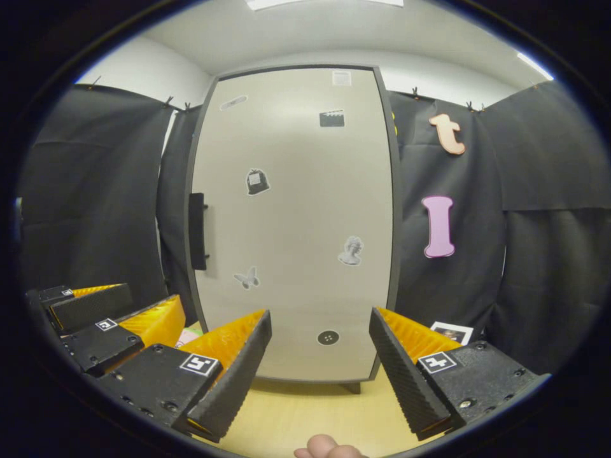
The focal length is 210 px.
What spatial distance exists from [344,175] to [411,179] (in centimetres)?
67.8

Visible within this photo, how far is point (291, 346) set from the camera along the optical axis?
0.294 meters

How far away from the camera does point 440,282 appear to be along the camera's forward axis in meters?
0.728

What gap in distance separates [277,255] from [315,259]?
0.180 feet

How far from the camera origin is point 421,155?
0.781m

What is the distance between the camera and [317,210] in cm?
28.1

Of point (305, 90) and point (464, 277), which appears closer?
point (305, 90)

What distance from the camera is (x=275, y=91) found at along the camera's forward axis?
0.923 feet

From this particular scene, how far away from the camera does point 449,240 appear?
28.62 inches

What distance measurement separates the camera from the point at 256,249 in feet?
0.946

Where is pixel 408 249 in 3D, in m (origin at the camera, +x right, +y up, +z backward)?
(0.432, -0.094, -0.778)

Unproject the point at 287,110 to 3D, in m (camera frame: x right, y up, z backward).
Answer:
(-0.031, 0.220, -0.281)

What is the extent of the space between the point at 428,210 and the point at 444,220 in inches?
3.54

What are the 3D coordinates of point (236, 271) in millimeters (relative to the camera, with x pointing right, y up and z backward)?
(-105, -72, -291)

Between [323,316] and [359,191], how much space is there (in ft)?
0.721

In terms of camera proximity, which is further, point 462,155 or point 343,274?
point 462,155

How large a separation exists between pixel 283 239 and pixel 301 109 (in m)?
0.238

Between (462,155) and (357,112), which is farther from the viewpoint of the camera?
(462,155)

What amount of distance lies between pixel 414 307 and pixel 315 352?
671 millimetres

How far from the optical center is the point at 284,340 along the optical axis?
0.294m

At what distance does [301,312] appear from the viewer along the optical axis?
28.9cm
